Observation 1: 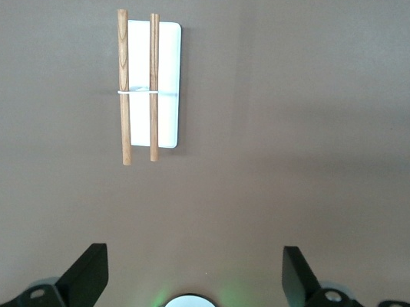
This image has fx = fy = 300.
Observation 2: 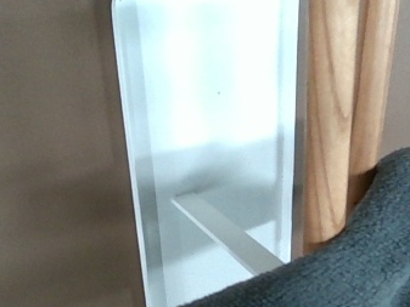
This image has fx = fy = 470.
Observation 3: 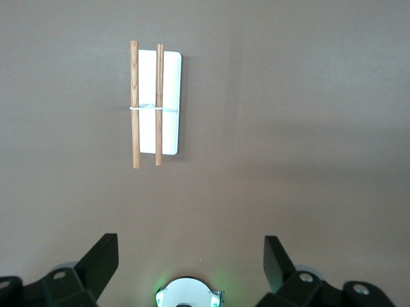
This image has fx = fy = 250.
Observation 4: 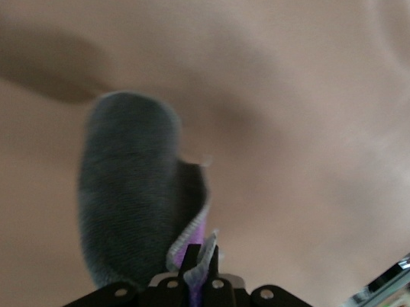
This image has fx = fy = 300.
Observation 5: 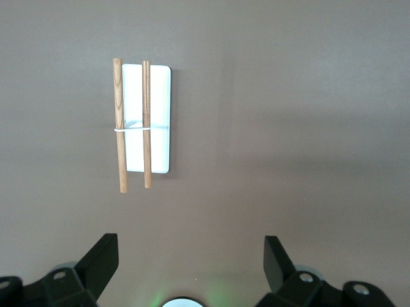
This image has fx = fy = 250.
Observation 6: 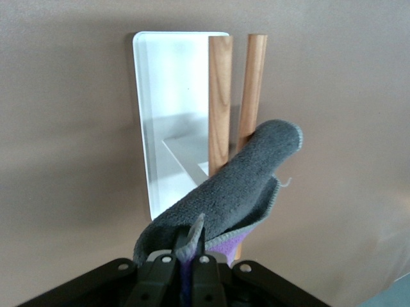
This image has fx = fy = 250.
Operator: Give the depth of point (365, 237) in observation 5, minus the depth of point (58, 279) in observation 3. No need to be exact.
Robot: 51 centimeters
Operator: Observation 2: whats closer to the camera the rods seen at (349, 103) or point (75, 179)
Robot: the rods seen at (349, 103)
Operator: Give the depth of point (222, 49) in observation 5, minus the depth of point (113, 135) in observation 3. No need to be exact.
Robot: -10 centimeters
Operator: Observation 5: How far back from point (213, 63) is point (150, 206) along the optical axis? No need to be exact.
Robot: about 9 centimeters
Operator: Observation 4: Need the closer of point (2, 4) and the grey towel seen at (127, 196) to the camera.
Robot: the grey towel seen at (127, 196)
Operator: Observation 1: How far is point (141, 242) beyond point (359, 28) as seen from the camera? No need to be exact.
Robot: about 16 centimeters
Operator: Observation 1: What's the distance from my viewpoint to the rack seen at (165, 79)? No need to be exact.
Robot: about 58 centimeters
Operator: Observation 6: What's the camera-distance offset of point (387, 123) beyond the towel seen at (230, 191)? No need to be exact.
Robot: about 30 centimeters
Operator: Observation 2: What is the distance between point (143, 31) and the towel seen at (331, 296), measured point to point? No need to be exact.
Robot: about 16 centimeters
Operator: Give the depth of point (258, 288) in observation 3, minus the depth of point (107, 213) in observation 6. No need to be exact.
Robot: 40 centimeters
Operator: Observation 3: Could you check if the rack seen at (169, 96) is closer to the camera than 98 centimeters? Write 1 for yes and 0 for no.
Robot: 1
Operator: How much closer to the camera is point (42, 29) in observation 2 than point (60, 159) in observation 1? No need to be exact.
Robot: 42 centimeters
